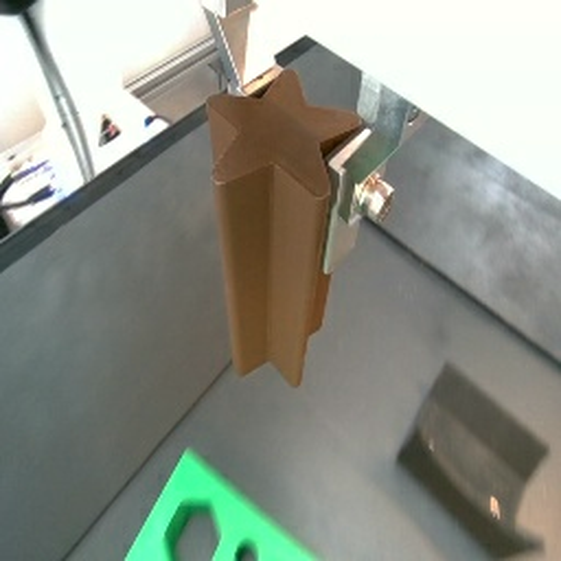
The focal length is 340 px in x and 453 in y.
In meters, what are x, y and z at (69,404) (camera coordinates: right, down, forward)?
(-0.208, 0.093, 0.346)

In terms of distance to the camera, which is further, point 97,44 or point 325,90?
point 325,90

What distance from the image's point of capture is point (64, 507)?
34.5cm

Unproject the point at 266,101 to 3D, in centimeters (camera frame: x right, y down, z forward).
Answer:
(-0.3, -5.1, 12.9)

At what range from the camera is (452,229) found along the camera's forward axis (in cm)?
50.5

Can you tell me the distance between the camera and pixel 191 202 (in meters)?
0.415

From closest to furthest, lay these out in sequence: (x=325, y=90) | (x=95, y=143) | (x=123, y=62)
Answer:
1. (x=95, y=143)
2. (x=325, y=90)
3. (x=123, y=62)

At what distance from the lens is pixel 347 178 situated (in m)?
0.110

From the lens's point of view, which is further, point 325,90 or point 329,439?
point 325,90

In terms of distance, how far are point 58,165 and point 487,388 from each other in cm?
63.9

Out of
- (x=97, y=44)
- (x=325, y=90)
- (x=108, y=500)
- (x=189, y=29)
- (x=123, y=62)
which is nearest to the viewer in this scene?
(x=108, y=500)

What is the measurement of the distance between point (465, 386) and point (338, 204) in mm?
372

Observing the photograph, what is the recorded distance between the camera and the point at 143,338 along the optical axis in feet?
1.267

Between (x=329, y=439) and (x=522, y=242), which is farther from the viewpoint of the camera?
(x=522, y=242)

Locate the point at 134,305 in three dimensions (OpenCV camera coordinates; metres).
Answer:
(-0.154, 0.019, 0.380)

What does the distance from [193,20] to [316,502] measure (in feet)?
2.941

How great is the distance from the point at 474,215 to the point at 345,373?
10.15 inches

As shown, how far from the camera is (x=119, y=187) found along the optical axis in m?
0.369

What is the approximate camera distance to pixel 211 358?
0.433 metres

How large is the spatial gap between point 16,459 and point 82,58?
1.175 ft

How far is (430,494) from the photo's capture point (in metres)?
0.378

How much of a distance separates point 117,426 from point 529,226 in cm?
55.2

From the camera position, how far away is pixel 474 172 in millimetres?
491
